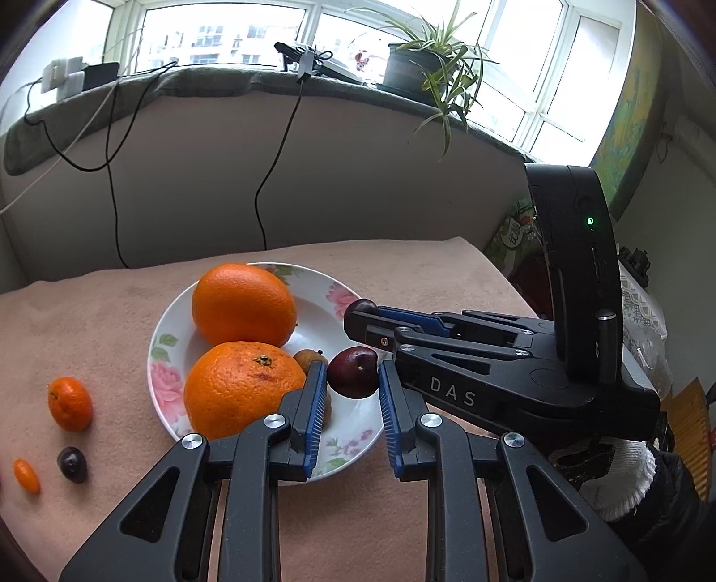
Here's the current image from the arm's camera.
**I want to know how far the dark plum at 354,372 is from the camera.**
Approximately 11.2cm

**Estimate the distance between the camera and the rougher orange at 244,390.**
Approximately 11.7cm

**distance the smooth orange at 244,305 and the rougher orange at 244,390**
Approximately 6.2cm

**Looking at this photo, what's the depth of the floral plate at 322,287?**
Approximately 23.8cm

**For the spot at 302,97 and the smooth orange at 244,305, which is farther from the camera?**
The spot at 302,97

**The spot at 405,360 and the spot at 335,403: which is further from the camera?**
The spot at 335,403

**Tell which is farther away: the spot at 419,478 or the spot at 345,192.**
The spot at 345,192

**how far away is the spot at 501,442 from the camera in this shot**
Approximately 6.4cm

